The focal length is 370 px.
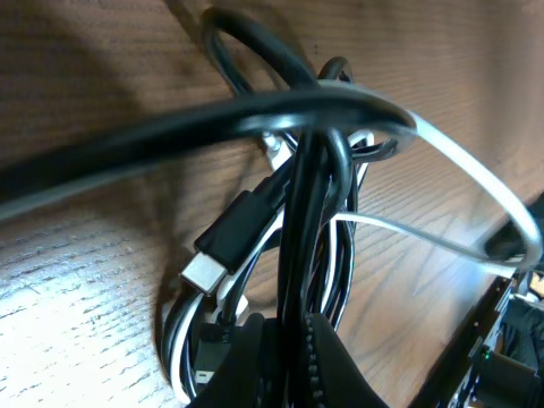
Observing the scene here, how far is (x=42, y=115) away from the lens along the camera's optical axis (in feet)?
0.30

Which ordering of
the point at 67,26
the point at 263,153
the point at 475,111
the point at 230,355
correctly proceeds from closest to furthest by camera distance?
the point at 230,355 → the point at 67,26 → the point at 263,153 → the point at 475,111

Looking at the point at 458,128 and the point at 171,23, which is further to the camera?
the point at 458,128

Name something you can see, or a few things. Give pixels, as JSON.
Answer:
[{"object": "black cable", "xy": [308, 204]}]

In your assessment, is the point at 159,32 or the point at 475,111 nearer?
the point at 159,32

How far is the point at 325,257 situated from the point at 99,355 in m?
0.09

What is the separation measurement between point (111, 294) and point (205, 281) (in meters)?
0.03

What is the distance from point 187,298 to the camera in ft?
0.43

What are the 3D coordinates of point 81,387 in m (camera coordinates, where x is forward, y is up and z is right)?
(0.115, -0.056, -0.059)

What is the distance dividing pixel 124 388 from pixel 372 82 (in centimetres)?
18.0

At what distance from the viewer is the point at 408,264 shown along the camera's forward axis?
29.0 cm

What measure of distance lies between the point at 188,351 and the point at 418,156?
0.21 meters

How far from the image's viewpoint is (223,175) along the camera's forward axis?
138mm

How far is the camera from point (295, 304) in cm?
7.9

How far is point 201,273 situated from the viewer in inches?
4.66

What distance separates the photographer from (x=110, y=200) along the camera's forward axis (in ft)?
0.36

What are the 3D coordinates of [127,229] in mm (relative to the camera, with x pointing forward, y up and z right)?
(115, -8, -44)

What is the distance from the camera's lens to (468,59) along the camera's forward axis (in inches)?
11.52
